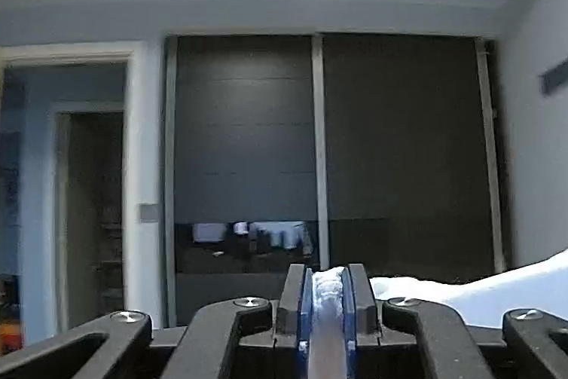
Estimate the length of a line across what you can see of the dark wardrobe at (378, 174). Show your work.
True span ~ 155.7 cm
Edges: (166, 180), (499, 171)
Apparent span = sqrt((499 - 166)**2 + (180 - 171)**2) = 333 px
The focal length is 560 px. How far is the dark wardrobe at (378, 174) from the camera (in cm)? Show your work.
Distance from the camera = focal length * true span / apparent span = 560 * 155.7 / 333 = 261.8 cm
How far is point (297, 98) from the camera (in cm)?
251.9
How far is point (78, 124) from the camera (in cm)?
312.2
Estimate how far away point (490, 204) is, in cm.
255.7
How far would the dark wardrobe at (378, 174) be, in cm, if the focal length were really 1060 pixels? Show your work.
Distance from the camera = focal length * true span / apparent span = 1060 * 155.7 / 333 = 495.6 cm
